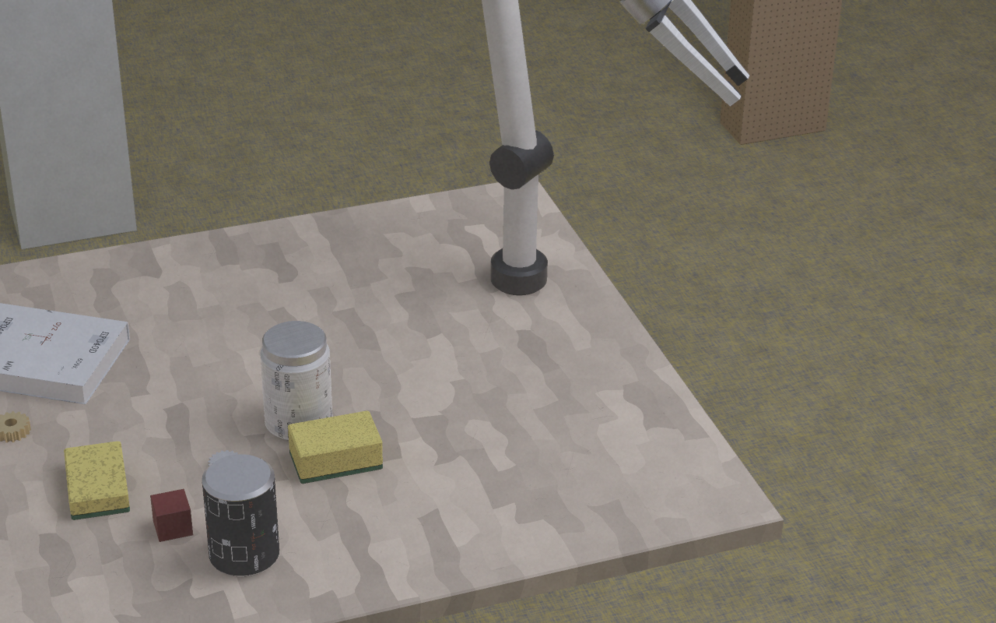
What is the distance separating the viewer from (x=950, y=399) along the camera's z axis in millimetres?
3489

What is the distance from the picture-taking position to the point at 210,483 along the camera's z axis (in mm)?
1943

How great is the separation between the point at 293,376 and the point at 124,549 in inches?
10.42

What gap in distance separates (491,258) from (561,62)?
2207 mm

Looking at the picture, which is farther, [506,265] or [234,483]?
[506,265]

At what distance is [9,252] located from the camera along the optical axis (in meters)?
3.852

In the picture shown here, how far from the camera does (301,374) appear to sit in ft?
6.964

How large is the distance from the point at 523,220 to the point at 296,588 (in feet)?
2.032

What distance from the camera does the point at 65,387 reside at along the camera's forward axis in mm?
2227

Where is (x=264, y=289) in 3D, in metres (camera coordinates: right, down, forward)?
(-0.298, -0.028, 2.439)

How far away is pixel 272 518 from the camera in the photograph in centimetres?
197.2

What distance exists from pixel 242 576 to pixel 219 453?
201 millimetres

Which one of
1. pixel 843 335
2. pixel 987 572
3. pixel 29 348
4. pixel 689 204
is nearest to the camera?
pixel 29 348

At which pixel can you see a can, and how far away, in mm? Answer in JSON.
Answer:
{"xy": [241, 515], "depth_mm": 1940}

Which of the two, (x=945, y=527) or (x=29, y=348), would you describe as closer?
(x=29, y=348)

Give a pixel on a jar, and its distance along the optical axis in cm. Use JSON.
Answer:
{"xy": [295, 375], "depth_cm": 212.2}

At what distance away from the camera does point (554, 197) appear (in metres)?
4.062

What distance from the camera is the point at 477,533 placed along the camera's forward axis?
205.3 cm

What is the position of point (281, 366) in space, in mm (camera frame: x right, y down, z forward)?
(-240, 61, 2122)
